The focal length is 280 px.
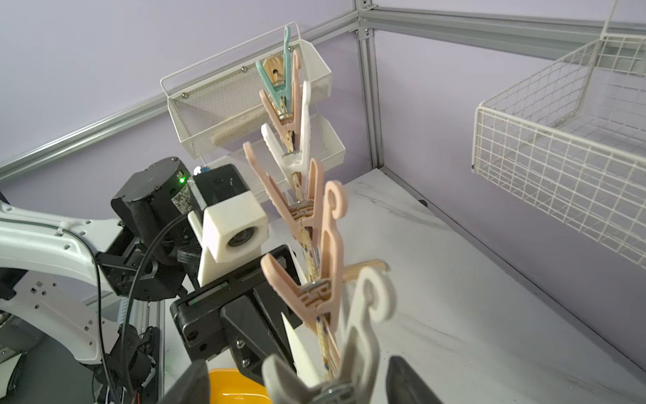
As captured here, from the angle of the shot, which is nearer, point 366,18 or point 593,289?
point 593,289

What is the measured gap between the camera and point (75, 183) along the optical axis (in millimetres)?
598

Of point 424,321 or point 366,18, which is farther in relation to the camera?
point 366,18

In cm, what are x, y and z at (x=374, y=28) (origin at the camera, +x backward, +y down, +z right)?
(-68.1, -37.0, 11.3)

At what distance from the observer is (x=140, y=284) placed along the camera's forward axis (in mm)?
285

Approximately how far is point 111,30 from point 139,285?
49.6cm

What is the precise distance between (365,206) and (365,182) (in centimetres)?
10.2

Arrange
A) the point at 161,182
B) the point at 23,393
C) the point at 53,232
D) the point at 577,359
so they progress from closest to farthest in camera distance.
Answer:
the point at 161,182
the point at 53,232
the point at 577,359
the point at 23,393

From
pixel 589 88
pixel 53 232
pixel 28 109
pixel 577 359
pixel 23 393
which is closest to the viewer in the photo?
pixel 53 232

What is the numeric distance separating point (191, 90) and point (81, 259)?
1.382 feet

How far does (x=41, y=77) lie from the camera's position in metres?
0.50

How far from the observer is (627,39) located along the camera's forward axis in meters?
0.32

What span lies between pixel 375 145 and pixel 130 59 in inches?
25.89

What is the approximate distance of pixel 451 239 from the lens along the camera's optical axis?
0.67 m

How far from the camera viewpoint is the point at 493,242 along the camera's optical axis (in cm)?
63.1

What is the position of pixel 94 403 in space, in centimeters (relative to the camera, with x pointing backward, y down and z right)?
(-53.9, 39.8, -48.5)

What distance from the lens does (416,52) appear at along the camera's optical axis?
0.61 metres

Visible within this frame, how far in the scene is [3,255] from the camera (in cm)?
28.7

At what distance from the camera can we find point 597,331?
502 mm

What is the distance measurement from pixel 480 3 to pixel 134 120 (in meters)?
0.66

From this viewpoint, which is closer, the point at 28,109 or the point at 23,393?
the point at 28,109

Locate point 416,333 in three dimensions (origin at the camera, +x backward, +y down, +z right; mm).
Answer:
(-536, 226, 170)

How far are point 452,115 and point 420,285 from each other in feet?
1.05
